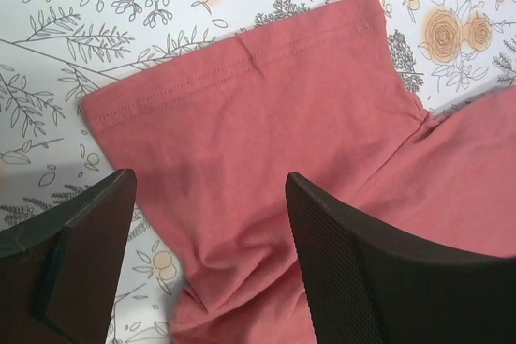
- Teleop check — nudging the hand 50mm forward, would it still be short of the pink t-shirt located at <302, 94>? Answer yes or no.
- Yes
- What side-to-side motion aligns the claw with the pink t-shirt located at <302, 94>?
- 5.8cm to the right
